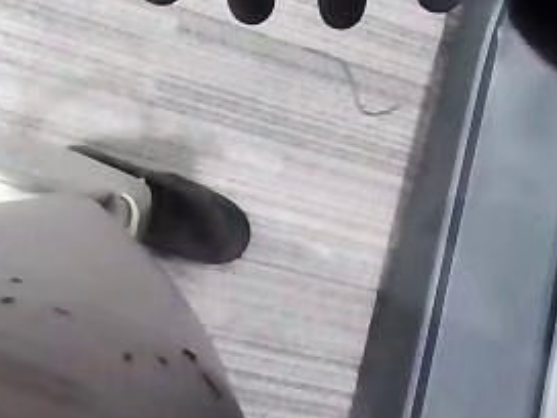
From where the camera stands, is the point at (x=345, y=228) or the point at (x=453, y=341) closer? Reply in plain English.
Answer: Of the point at (x=345, y=228) and the point at (x=453, y=341), the lower depth value goes to the point at (x=453, y=341).
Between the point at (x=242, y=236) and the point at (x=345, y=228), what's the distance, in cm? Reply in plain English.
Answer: The point at (x=345, y=228) lies at a distance from the point at (x=242, y=236) of about 10.4cm.
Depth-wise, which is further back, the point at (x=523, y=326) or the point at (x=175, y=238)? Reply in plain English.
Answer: Between the point at (x=175, y=238) and the point at (x=523, y=326), the one that lies farther from the camera is the point at (x=175, y=238).
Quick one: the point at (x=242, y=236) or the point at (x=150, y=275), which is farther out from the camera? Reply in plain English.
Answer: Of the point at (x=150, y=275) and the point at (x=242, y=236), the one sitting further away is the point at (x=242, y=236).
